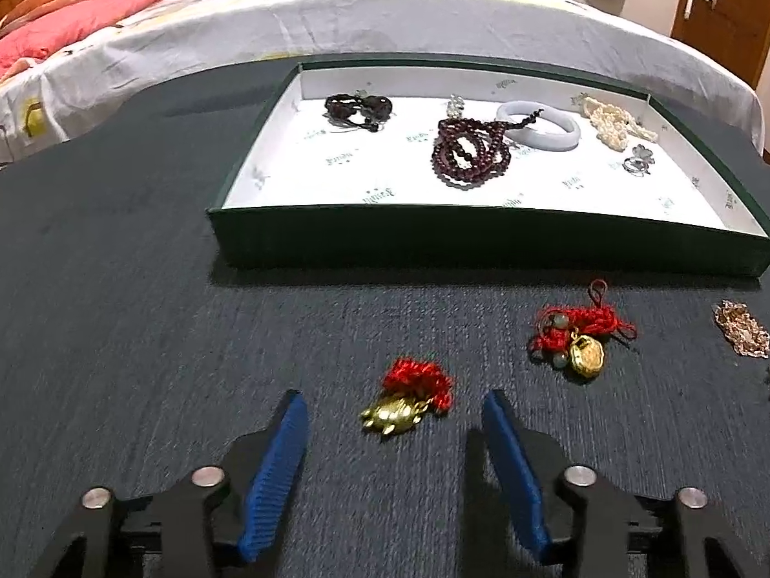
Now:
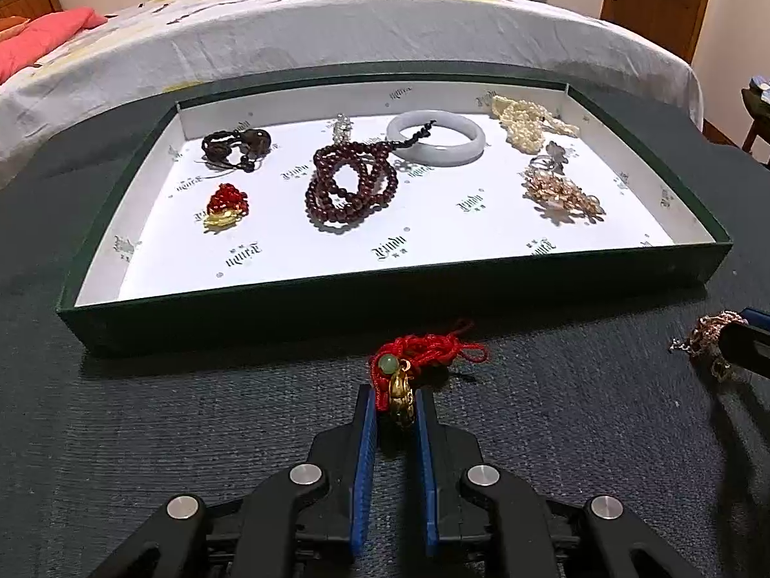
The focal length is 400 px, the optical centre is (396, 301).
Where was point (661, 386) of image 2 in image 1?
[723, 348]
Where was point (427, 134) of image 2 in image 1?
[534, 120]
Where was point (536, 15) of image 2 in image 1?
[618, 30]
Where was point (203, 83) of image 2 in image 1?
[303, 55]
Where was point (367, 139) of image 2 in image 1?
[480, 118]
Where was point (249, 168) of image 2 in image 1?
[373, 128]
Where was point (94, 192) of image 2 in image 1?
[210, 133]
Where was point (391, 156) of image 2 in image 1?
[504, 135]
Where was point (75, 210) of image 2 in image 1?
[190, 147]
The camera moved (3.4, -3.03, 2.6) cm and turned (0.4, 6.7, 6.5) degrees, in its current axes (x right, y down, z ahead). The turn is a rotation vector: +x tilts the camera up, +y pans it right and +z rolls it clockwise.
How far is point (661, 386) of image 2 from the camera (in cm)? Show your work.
Match in image 1: (723, 348)
Lens distortion: too large to triangulate
Estimated depth: about 14.5 cm
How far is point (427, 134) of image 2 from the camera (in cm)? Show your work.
Match in image 1: (534, 120)
Lens distortion: too large to triangulate
Estimated depth: about 23.7 cm
